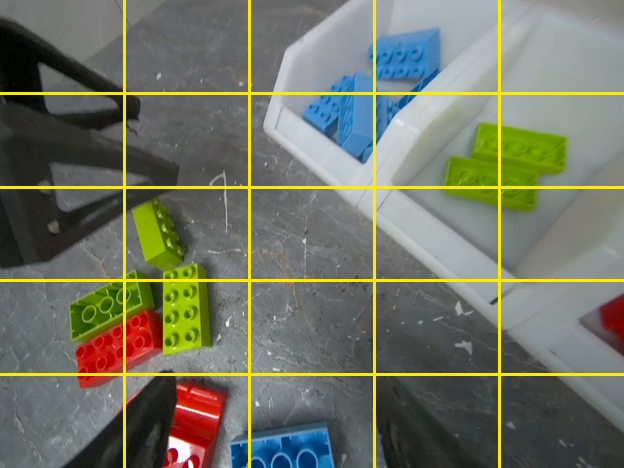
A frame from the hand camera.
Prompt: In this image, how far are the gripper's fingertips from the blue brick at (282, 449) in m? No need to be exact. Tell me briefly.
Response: About 0.11 m from the blue brick at (282, 449).

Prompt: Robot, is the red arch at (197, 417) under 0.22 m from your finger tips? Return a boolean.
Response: True

